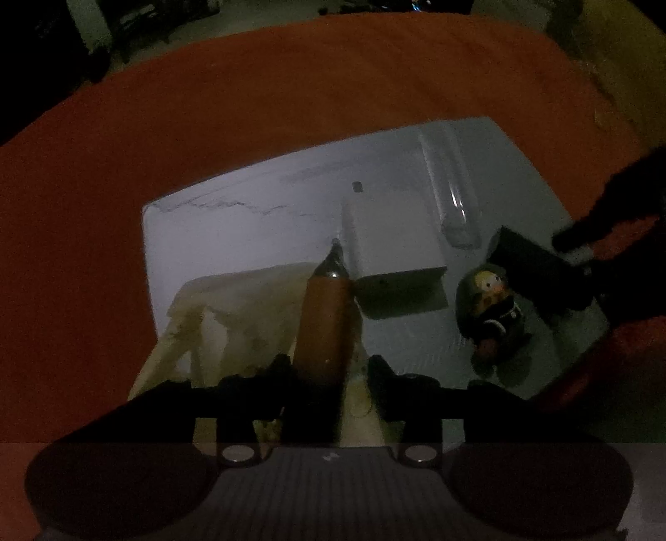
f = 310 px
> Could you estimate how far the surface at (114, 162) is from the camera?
about 0.293 meters
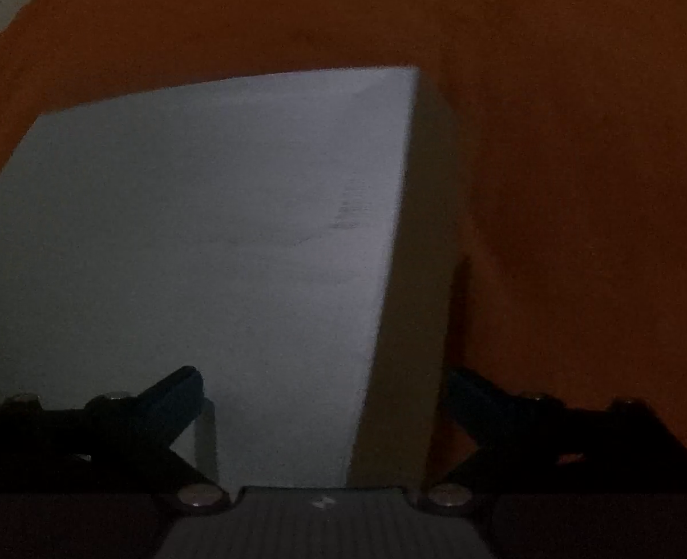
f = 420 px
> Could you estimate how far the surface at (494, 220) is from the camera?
about 0.301 meters
